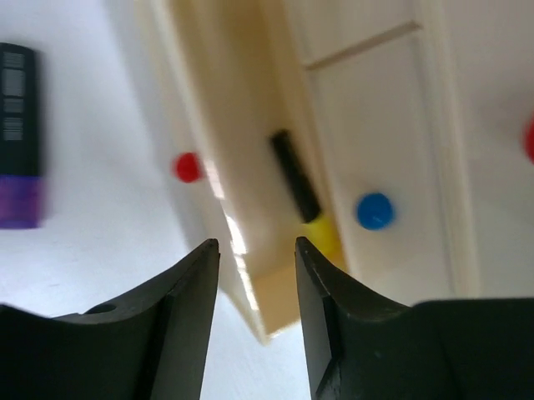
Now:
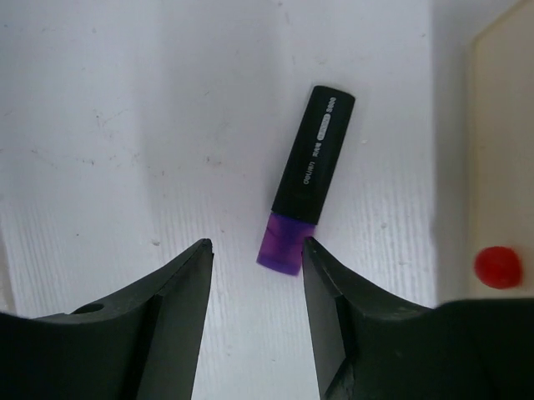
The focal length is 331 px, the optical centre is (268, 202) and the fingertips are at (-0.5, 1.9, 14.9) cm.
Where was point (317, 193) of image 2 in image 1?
[28, 147]
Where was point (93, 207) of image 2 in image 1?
out of view
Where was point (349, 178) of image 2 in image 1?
[60, 129]
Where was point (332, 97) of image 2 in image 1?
[12, 53]
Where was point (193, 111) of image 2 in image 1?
out of view
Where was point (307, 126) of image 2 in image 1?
out of view
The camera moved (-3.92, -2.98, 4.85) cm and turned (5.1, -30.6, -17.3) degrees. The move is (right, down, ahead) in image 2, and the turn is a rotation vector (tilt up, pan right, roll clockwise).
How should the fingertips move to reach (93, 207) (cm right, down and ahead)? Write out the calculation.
In image 1: out of view, so can't triangulate
Depth ≈ 21.2 cm
Right of the camera ≈ -11.4 cm
Down from the camera ≈ 0.3 cm
From the fingertips = (right, down, depth) − fingertips = (-11.4, 0.3, 21.2) − (-0.5, 1.9, 14.9) = (-10.9, -1.6, 6.3) cm
Between the fingers? no
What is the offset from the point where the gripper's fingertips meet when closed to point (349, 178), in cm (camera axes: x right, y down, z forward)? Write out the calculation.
In image 1: (60, 129)
Lens distortion: small
With the camera's turn undone = (60, 129) rotated by (-5.1, 30.6, 17.3) degrees = (280, 143)
Shift in x = 280 − 349 = -69 px
Pixels from centre = 280 − 268 = 12 px
Depth = (focal length × move right − pixels from centre × move ahead) ÷ shift = (331 × (-3.92) − 12 × 4.85) ÷ (-69) = (-1297.52 − 58.2) ÷ (-69) = -1355.72 ÷ (-69) = 19.6 cm
Right of the camera = (x − centre x) × depth ÷ focal length = (349 − 268) × 19.6 ÷ 331 = 4.8 cm
Down from the camera = (y − centre y) × depth ÷ focal length = (178 − 202) × 19.6 ÷ 331 = -1.4 cm
From the fingertips = (right, down, depth) − fingertips = (4.8, -1.4, 19.6) − (-0.5, 1.9, 14.9) = (5.3, -3.3, 4.7) cm
Between the fingers? no
